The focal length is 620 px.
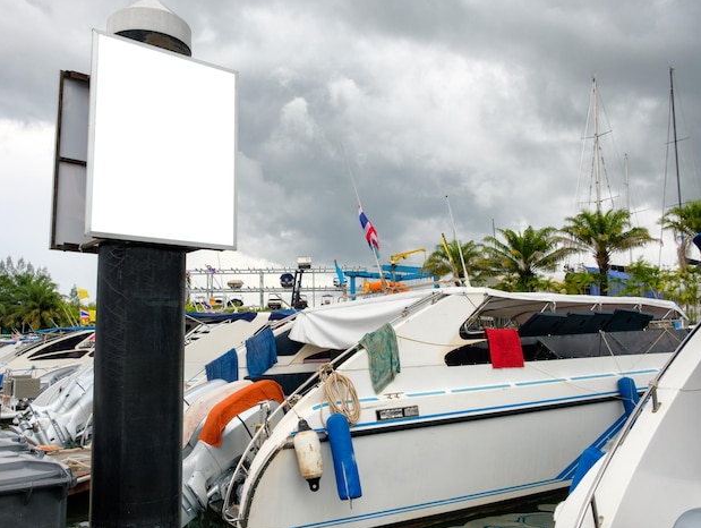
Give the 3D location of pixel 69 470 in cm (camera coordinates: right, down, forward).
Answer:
(-163, 120, 363)

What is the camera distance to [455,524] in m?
6.93

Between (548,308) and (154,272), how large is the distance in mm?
8008

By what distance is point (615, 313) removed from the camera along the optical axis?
936 centimetres

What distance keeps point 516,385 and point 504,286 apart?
22474mm

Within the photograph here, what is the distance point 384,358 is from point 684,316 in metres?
6.99

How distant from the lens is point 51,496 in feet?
11.0

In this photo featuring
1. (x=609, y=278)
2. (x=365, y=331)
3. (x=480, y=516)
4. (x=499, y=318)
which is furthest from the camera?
(x=609, y=278)

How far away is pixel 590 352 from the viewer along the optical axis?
8795 millimetres

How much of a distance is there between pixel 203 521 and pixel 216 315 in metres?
11.1

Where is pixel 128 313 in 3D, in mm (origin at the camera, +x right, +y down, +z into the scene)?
(-1076, 239, 3019)

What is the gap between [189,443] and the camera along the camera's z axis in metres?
7.41

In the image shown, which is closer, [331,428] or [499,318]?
[331,428]

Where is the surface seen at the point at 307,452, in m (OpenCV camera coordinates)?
(-0.41, 1.78, 5.87)

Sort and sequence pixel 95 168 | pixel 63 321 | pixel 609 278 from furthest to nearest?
pixel 63 321 > pixel 609 278 > pixel 95 168

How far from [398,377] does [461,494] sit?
1497mm

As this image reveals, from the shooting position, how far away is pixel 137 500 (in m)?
2.92

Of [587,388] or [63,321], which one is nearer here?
[587,388]

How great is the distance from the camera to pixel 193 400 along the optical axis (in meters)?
9.28

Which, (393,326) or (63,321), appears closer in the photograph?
(393,326)

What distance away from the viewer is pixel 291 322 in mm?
10595

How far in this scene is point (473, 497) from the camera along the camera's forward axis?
7.06 meters

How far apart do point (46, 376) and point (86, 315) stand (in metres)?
16.7
